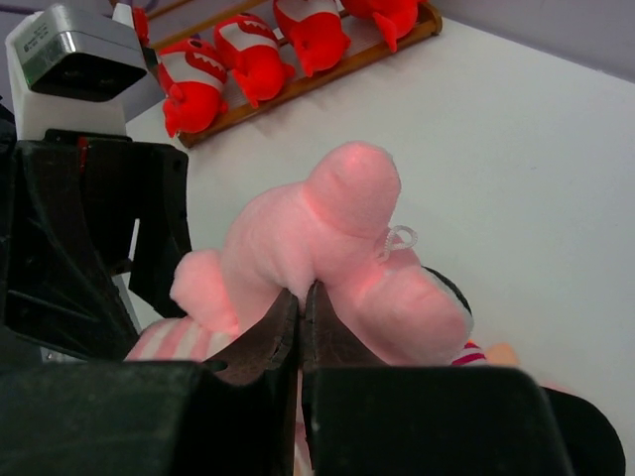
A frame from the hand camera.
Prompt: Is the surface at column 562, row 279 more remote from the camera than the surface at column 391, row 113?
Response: No

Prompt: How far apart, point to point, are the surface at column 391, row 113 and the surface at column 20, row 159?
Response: 51 cm

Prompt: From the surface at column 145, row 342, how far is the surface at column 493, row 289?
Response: 34 cm

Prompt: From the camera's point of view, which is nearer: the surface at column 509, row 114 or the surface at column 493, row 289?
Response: The surface at column 493, row 289

